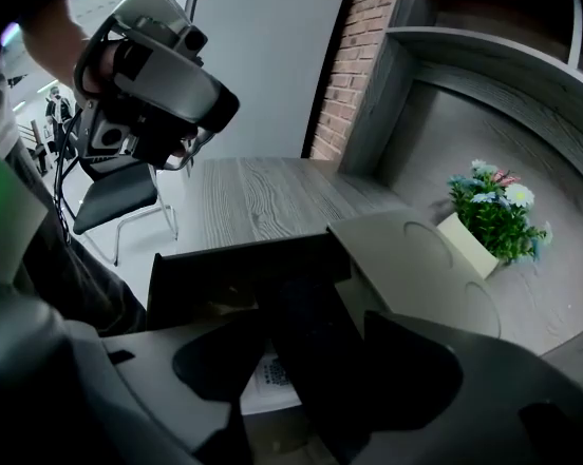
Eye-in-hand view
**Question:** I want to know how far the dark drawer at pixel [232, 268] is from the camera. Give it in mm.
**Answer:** The dark drawer at pixel [232, 268] lies at roughly 137 mm from the camera.

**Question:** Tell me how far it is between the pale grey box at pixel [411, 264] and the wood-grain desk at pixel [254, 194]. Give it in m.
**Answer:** Taking depth into account, the pale grey box at pixel [411, 264] and the wood-grain desk at pixel [254, 194] are 0.234 m apart.

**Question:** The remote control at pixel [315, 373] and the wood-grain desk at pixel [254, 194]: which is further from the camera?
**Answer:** Of the remote control at pixel [315, 373] and the wood-grain desk at pixel [254, 194], the one sitting further away is the wood-grain desk.

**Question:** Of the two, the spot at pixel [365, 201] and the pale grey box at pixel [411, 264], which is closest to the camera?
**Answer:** Comparing the spot at pixel [365, 201] and the pale grey box at pixel [411, 264], the smaller distance from the camera belongs to the pale grey box at pixel [411, 264].

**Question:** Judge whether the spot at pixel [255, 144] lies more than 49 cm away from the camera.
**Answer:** yes

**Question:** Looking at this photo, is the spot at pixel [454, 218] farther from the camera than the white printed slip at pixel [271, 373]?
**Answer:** yes

